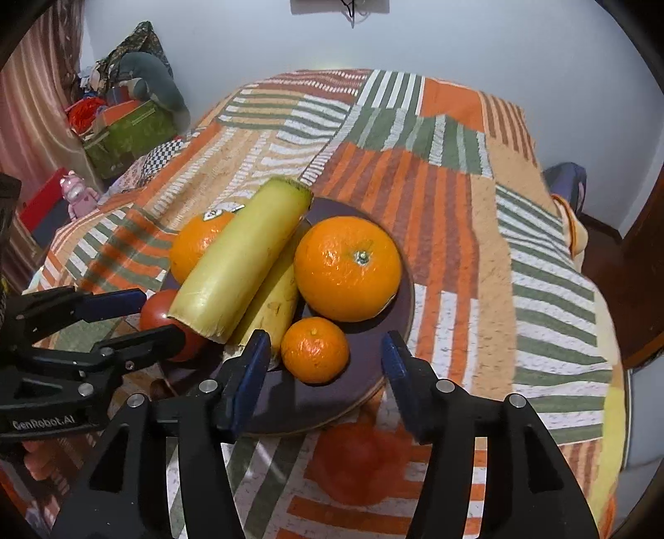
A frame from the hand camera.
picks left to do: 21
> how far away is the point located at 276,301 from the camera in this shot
About 14.9 cm
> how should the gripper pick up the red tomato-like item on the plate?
Close slowly around its sides with light force so it doesn't get squashed or bruised.
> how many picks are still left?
21 picks
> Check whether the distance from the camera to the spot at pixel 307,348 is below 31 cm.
Yep
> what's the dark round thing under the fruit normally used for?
It's a plate, normally used for holding or serving food.
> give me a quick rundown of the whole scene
A dark plate of round orange fruit, a red tomato-like item and a long pale yellow-green piece sits on a striped patchwork cloth. Black gripper fingers reach in from the near side. Toys and other items are piled in the far left corner, against a plain pale wall.
